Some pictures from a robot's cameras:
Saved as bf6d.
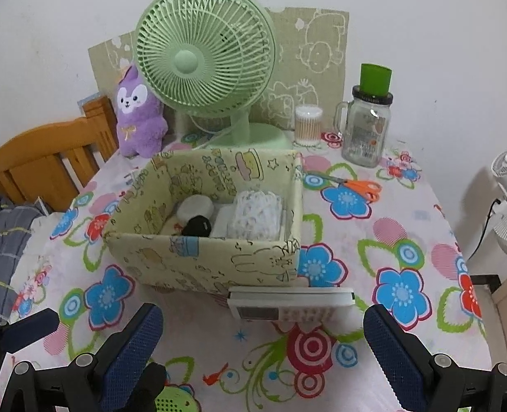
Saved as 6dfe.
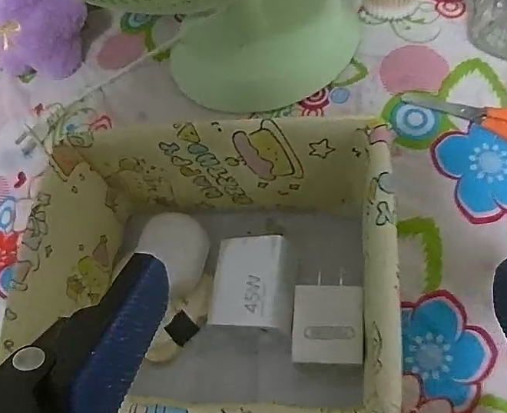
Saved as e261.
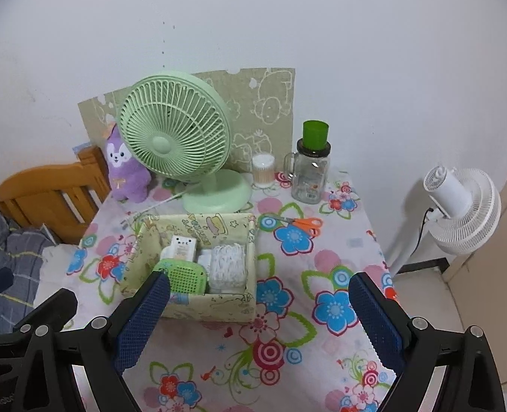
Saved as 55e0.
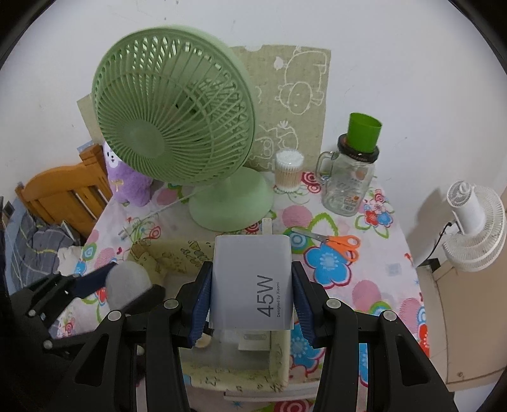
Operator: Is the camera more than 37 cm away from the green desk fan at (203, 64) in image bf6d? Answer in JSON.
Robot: {"estimate": false}
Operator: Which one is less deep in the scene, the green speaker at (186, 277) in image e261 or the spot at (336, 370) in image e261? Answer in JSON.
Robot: {"estimate": "spot at (336, 370) in image e261"}
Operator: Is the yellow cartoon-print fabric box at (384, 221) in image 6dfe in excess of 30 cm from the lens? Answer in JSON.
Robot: {"estimate": false}
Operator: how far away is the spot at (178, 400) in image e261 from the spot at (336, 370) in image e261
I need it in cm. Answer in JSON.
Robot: {"estimate_cm": 24.1}
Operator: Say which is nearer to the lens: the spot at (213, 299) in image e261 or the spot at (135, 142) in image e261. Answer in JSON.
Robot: {"estimate": "spot at (213, 299) in image e261"}
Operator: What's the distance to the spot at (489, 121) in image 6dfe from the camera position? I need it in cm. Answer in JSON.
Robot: {"estimate_cm": 31.7}
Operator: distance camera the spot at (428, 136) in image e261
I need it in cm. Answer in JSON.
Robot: {"estimate_cm": 53.9}
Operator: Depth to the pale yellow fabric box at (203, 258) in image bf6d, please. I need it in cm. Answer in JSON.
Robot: {"estimate_cm": 21.4}
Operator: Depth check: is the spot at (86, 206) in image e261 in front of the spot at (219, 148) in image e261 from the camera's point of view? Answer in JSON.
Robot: {"estimate": false}
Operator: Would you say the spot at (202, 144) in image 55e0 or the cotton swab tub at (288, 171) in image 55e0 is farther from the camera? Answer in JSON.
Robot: {"estimate": "cotton swab tub at (288, 171) in image 55e0"}
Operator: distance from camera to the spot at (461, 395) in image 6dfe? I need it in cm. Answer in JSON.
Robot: {"estimate_cm": 24.2}
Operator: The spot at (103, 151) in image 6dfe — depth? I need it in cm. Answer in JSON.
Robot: {"estimate_cm": 27.7}
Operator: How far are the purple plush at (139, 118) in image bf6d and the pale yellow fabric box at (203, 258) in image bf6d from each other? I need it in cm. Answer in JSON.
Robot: {"estimate_cm": 40.1}
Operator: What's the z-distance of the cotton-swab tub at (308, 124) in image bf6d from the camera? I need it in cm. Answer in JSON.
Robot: {"estimate_cm": 46.6}
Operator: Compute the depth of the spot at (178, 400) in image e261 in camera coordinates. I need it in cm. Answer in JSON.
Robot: {"estimate_cm": 23.6}
